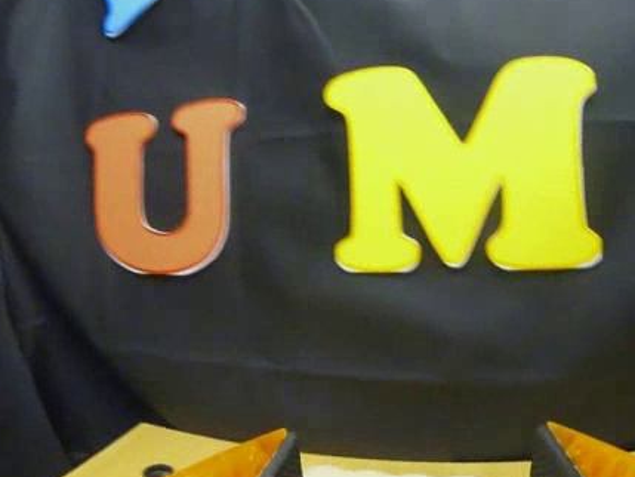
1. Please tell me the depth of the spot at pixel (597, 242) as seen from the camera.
Its depth is about 0.476 m.
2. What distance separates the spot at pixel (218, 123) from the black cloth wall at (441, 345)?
0.452 m
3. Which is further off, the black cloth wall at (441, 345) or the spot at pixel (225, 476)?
That would be the black cloth wall at (441, 345).
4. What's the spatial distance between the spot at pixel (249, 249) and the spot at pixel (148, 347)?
Straight line: 0.276 m.
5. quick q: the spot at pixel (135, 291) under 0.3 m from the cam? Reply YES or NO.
NO
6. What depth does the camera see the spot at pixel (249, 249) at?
That's 0.633 m.
